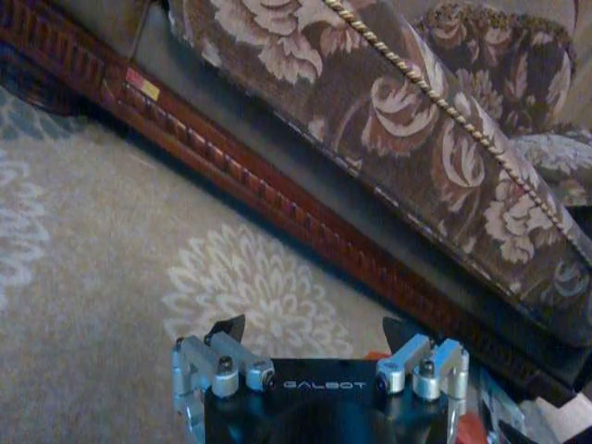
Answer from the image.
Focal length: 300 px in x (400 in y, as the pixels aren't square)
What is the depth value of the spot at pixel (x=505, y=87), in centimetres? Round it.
about 120 cm
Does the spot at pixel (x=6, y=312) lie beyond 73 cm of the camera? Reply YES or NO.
NO
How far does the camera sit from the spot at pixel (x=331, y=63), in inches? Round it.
about 19 in
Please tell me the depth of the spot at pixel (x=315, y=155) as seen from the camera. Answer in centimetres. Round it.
about 64 cm
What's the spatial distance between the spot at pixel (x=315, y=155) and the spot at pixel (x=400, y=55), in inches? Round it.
about 8 in
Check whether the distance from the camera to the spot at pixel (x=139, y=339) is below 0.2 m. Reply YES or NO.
NO
